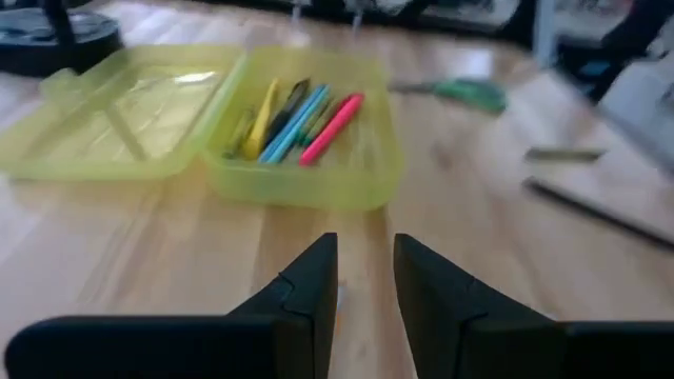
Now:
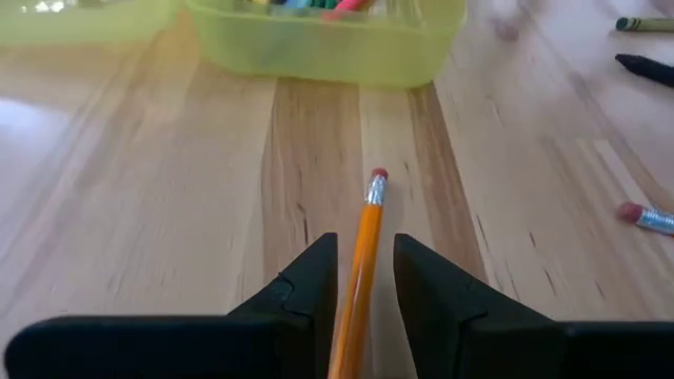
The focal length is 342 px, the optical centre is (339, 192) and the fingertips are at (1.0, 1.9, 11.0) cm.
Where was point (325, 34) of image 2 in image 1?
[301, 179]
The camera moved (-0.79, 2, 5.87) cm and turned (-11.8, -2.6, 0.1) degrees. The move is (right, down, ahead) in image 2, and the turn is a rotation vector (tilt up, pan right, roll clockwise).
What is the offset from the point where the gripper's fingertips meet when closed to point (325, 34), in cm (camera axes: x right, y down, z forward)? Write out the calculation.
In image 1: (301, 179)
Lens distortion: small
Corrected for the turn = (301, 179) rotated by (11.8, 2.6, -0.1) degrees = (316, 107)
Parallax in y = 107 - 34 = 73 px
Pixels from centre = 107 - 192 = -85 px
Depth = (focal length * move down - pixels from centre * move ahead) / parallax = (342 * 2 - (-85) * 5.87) / 73 = (684 - (-498.95)) / 73 = 1182.95 / 73 = 16.2 cm
Right of the camera = (x - centre x) * depth / focal length = (325 - 339) * 16.2 / 342 = -0.7 cm
Down from the camera = (y - centre y) * depth / focal length = (34 - 192) * 16.2 / 342 = -7.5 cm
From the fingertips = (right, down, depth) - fingertips = (-0.7, -7.5, 16.2) - (1.0, 1.9, 11.0) = (-1.7, -9.4, 5.2) cm
Between the fingers? no
